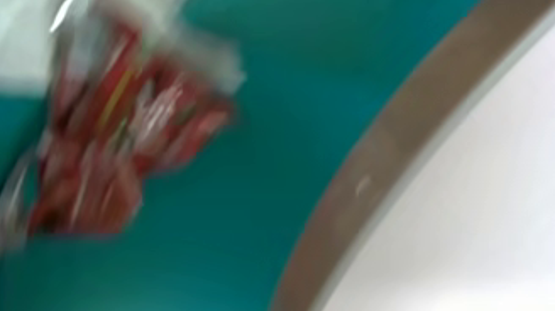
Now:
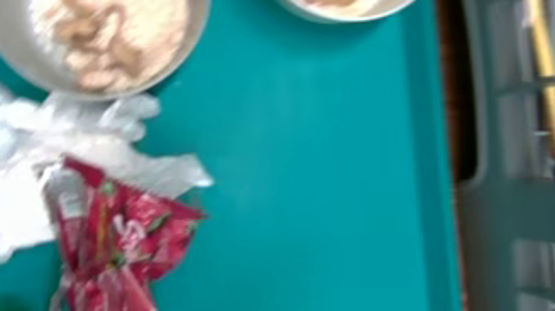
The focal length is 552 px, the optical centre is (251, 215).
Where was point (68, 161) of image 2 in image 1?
[99, 1]
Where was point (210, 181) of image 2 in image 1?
[244, 78]
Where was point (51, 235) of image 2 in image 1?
[44, 84]
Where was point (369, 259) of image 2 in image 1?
hidden
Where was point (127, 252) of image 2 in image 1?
[139, 134]
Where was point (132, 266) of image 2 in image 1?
[134, 151]
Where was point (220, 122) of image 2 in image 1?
[272, 21]
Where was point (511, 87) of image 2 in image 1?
out of view
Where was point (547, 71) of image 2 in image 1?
out of view
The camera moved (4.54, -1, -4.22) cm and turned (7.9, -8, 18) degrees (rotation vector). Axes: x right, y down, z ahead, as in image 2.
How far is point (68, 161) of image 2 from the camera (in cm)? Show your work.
In image 1: (99, 1)
Lens distortion: small
With the camera's turn undone = (99, 1) rotated by (-7.9, 8, -18) degrees = (140, 130)
Parallax in x = 140 - 68 = 72 px
Pixels from centre = 140 - 251 = -111 px
Depth = (focal length * move right - pixels from centre * move ahead) / parallax = (552 * 4.54 - (-111) * (-4.22)) / 72 = (2506.08 - 468.42) / 72 = 2037.66 / 72 = 28.3 cm
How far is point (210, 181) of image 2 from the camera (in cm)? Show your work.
In image 1: (244, 78)
Lens distortion: small
With the camera's turn undone = (244, 78) rotated by (-7.9, 8, -18) degrees = (290, 152)
Parallax in x = 290 - 210 = 80 px
Pixels from centre = 290 - 251 = 39 px
Depth = (focal length * move right - pixels from centre * move ahead) / parallax = (552 * 4.54 - 39 * (-4.22)) / 80 = (2506.08 - (-164.58)) / 80 = 2670.66 / 80 = 33.4 cm
